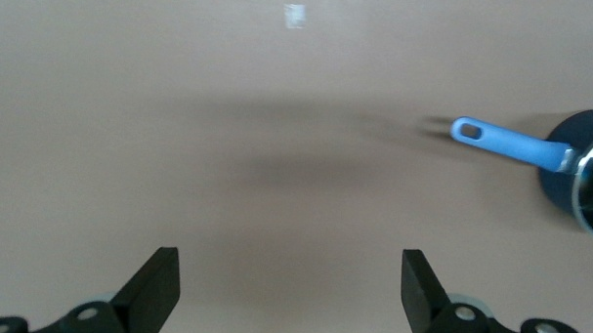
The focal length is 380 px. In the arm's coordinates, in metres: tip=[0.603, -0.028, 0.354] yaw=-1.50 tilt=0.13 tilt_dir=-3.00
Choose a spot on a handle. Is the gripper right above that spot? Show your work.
Handle: at (550, 155)
Going straight down, the gripper lands at: (305, 100)
Offset right in the image ≈ 0.303 m
Offset up in the image ≈ -0.061 m
Image right, in the arm's axes = (cos(yaw), sin(yaw)) = (cos(-1.50), sin(-1.50)) = (0.071, -0.997)
Image up, in the arm's axes = (-sin(yaw), cos(yaw)) = (0.997, 0.071)
Move = offset right × image right + offset up × image up = 0.303 × (0.071, -0.997) + (-0.061) × (0.997, 0.071) = (-0.039, -0.306) m
Goal = tip + move = (0.603, -0.028) + (-0.039, -0.306) = (0.564, -0.334) m
Distance to move = √((-0.039)² + (-0.306)²) = 0.308 m
Lined up (within 0.02 m)? 0.308 ≥ 0.02, so no
